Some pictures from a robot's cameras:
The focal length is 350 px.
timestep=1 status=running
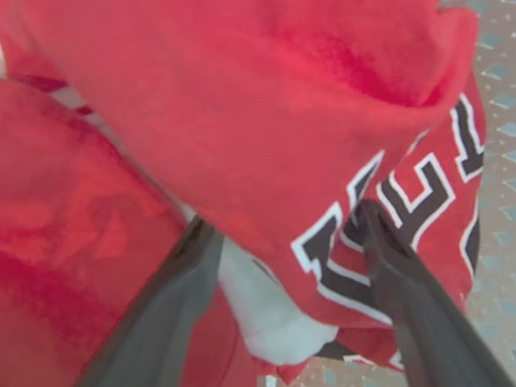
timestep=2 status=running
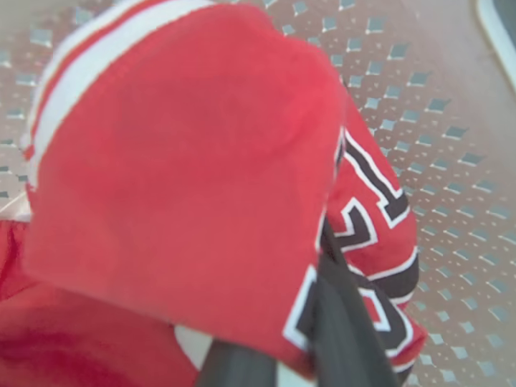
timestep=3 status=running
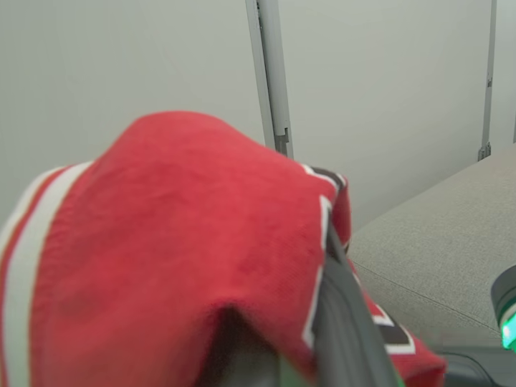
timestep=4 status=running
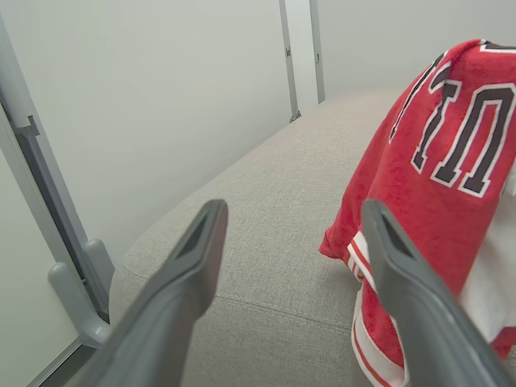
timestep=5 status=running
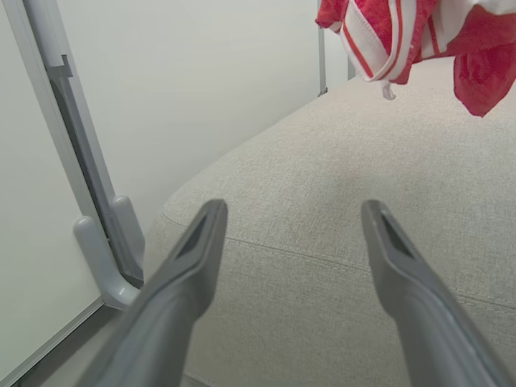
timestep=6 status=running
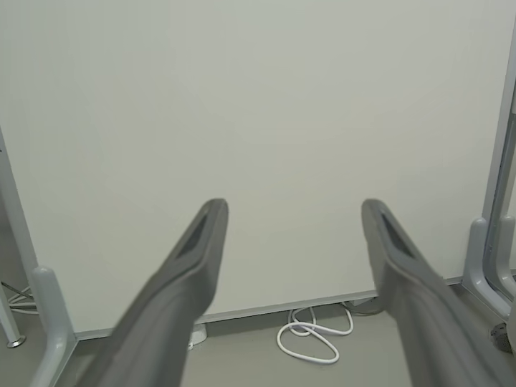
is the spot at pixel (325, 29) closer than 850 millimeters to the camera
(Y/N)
Y
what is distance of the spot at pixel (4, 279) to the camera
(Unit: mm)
1189 millimeters
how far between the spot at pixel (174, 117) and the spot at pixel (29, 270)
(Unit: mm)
423 millimeters
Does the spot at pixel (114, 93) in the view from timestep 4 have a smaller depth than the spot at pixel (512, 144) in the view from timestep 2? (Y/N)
N
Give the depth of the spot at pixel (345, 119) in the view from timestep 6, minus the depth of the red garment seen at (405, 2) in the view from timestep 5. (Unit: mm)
492 millimeters
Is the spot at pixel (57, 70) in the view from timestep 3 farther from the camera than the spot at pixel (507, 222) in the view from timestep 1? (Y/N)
Y
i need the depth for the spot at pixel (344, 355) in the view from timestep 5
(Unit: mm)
304 millimeters
